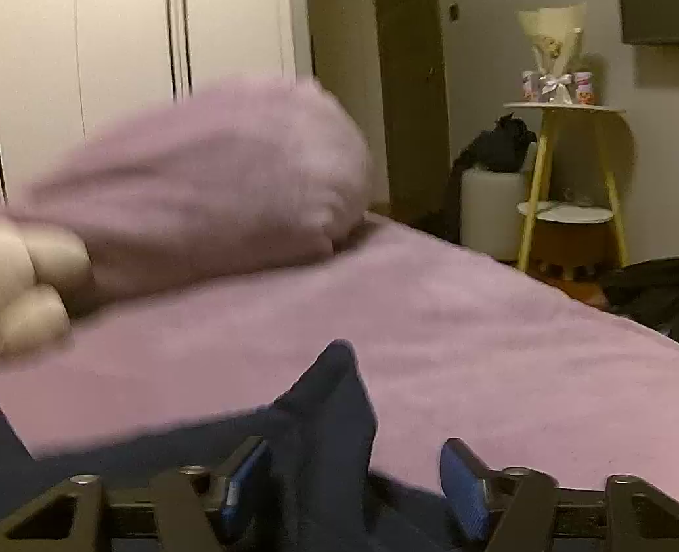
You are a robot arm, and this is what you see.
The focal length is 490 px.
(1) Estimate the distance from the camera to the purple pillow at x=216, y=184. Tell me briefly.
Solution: 50.8 cm.
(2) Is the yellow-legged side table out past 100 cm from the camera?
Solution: yes
